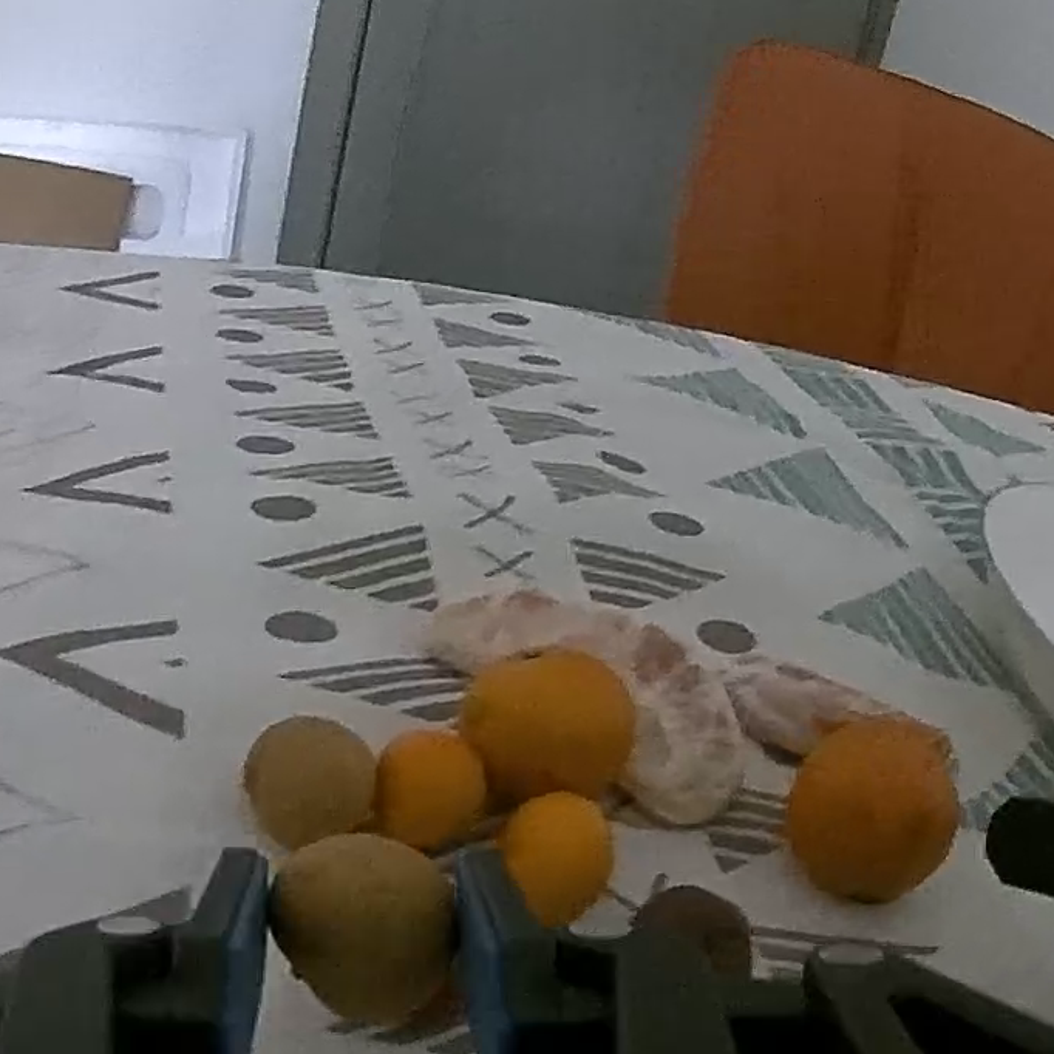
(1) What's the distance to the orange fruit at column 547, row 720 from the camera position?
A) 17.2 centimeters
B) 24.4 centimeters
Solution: B
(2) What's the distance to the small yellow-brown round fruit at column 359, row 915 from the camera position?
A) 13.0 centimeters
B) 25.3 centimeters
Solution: A
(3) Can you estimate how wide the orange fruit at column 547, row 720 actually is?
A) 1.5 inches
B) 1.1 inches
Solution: A
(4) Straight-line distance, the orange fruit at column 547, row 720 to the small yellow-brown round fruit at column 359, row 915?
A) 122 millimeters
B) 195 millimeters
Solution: A
